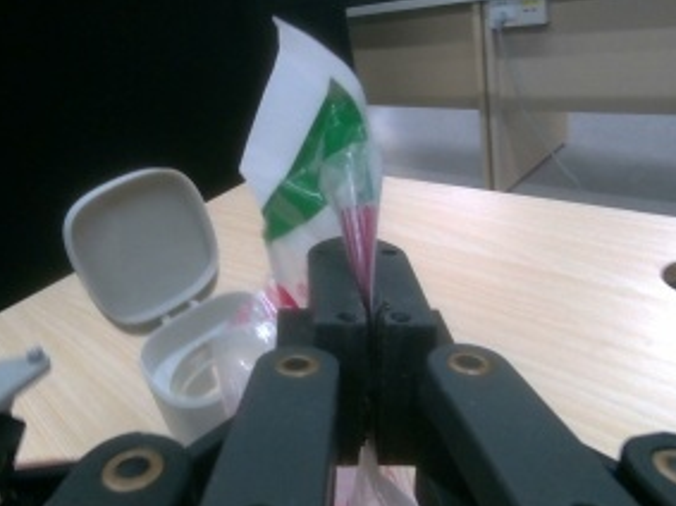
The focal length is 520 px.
I want to know how far the white container at (180, 361) is from the camera. Roughly is fine. -> 27 cm
How far does the camera sit from the spot at pixel (10, 230)? Roughly is fine. -> 89 cm
From the camera's point of view, which is nearer: the spot at pixel (648, 278) or the spot at pixel (588, 218)? -> The spot at pixel (648, 278)
Where along the depth axis is the spot at pixel (426, 247), counting from the camera? Roughly is fine. -> 49 cm
